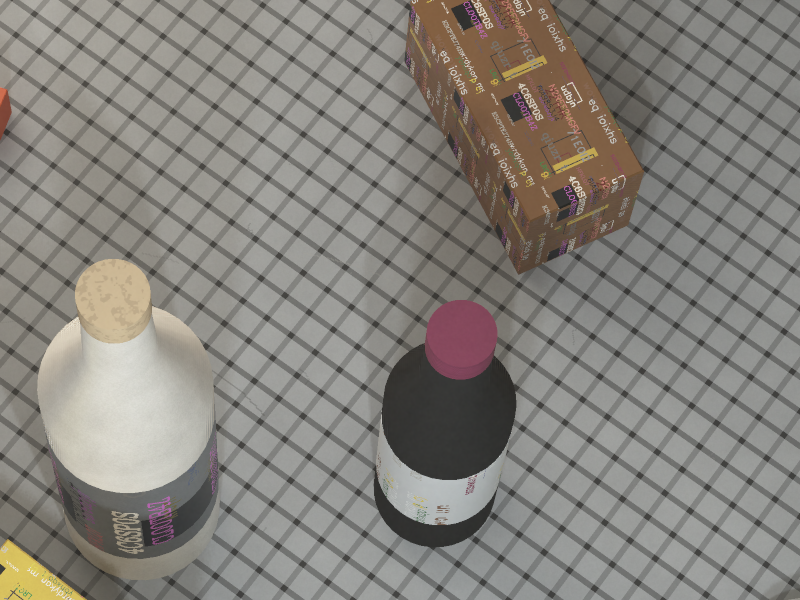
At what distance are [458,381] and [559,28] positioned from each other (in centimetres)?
27.3

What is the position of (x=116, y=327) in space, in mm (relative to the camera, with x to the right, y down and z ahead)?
(-112, 11, 1222)

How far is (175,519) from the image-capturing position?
1.415 m

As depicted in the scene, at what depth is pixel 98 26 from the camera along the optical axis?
159.5cm

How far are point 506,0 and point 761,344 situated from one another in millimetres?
215

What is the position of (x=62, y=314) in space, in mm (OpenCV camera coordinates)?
(-168, 7, 1541)

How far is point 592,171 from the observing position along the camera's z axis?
1499 mm

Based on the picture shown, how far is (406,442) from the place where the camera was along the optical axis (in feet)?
4.517

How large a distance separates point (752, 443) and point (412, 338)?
177mm

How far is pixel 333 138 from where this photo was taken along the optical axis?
1.579 metres

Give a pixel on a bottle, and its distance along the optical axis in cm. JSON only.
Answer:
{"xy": [131, 428], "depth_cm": 130.3}

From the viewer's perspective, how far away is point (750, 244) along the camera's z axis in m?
1.569

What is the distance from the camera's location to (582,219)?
1.524m

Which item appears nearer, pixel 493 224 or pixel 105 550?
pixel 105 550

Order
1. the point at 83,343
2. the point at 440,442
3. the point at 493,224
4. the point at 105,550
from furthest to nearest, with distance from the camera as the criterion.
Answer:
1. the point at 493,224
2. the point at 105,550
3. the point at 440,442
4. the point at 83,343

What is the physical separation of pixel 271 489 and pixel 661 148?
0.886 feet

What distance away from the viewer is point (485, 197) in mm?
1553

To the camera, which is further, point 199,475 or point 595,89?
point 595,89
